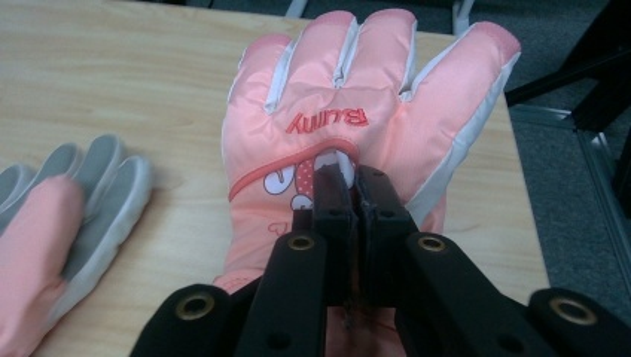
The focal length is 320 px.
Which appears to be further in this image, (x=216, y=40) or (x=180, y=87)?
(x=216, y=40)

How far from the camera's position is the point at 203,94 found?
318 mm

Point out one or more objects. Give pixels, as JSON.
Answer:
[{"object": "pink padded glove", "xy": [357, 112]}]

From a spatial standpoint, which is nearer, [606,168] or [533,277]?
[533,277]

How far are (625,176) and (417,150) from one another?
45.59 inches

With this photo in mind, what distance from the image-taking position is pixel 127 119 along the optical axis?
29.7 cm

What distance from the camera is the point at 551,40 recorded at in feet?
4.63

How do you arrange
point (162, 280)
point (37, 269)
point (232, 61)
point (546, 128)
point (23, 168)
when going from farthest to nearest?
point (546, 128) > point (232, 61) > point (23, 168) > point (162, 280) > point (37, 269)

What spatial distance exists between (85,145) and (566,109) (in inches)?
56.65

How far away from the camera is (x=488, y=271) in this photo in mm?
223

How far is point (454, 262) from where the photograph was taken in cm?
6.4

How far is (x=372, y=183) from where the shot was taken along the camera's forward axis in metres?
0.09

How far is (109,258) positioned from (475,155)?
29.2 cm

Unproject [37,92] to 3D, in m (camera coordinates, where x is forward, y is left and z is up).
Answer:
(0.315, 0.271, 0.084)

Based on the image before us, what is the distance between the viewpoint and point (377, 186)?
9.2cm

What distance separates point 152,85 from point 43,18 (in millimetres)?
199

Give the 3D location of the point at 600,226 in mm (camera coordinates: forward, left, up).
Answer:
(917, -815, -139)

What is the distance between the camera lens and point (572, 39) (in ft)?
4.66
